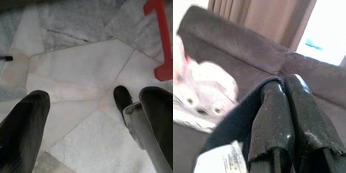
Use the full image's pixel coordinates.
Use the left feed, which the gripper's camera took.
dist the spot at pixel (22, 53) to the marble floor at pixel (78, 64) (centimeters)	27.9
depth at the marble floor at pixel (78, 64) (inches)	25.9
